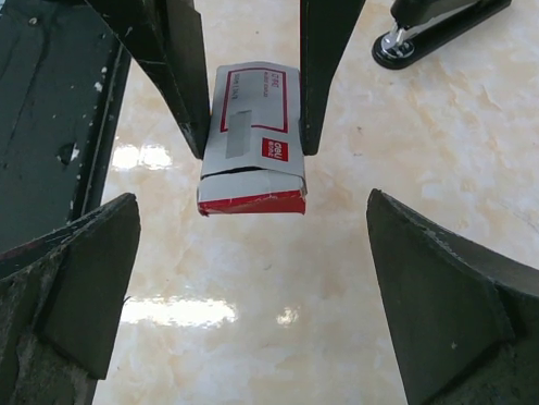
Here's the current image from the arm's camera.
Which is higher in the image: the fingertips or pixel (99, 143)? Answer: pixel (99, 143)
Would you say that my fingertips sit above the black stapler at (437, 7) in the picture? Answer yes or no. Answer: no
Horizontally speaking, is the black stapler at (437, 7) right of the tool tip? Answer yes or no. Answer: yes
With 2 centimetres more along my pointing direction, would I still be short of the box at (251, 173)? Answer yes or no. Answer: no
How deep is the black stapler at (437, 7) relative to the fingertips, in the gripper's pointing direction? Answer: roughly 21.1 centimetres
